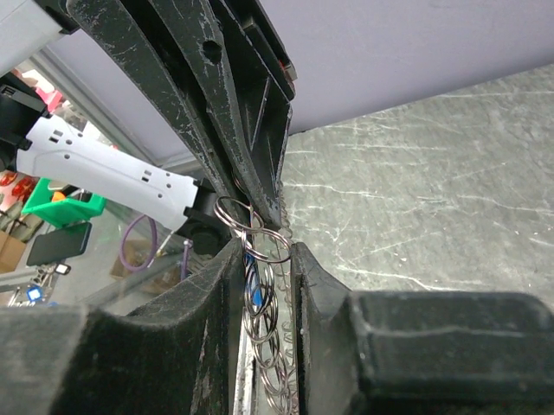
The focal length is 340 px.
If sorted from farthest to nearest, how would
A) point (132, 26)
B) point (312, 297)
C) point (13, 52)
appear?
1. point (13, 52)
2. point (132, 26)
3. point (312, 297)

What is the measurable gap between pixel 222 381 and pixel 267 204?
7.8 cm

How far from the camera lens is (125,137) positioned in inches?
28.76

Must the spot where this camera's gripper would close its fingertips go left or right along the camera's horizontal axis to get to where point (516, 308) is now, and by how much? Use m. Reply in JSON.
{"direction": "right", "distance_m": 0.026}

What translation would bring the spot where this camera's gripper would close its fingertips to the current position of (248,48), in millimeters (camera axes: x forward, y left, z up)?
(14, 14, 92)

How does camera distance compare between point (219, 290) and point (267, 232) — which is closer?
point (219, 290)

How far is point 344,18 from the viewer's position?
21.51 inches

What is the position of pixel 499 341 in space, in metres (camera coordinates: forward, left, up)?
(0.031, -0.020, -0.013)

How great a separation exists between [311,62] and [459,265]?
41.1 cm

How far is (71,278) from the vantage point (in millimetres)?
689

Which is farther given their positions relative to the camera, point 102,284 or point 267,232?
point 102,284

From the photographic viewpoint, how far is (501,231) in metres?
0.441

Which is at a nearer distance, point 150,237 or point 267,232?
point 267,232

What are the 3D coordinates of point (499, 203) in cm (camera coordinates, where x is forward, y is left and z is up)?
(46.4, -29.6, 0.2)

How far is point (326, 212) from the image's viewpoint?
55.7 centimetres

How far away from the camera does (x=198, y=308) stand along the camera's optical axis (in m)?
0.075

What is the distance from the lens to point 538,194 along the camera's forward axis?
0.451 metres

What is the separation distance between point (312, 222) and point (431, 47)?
366mm

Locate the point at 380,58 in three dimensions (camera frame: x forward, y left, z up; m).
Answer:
(0.596, -0.171, 0.259)

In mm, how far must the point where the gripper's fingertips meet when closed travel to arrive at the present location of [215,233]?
320

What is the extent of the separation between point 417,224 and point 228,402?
1.445 ft

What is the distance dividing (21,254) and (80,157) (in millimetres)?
2326

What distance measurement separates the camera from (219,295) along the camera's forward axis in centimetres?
9.2

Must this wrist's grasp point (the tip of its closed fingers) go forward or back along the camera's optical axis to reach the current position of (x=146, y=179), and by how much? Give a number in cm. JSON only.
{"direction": "forward", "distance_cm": 27.3}

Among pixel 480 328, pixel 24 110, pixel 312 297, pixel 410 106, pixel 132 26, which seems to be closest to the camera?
pixel 480 328

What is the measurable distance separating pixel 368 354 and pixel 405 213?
503 millimetres

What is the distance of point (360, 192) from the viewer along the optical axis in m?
0.557
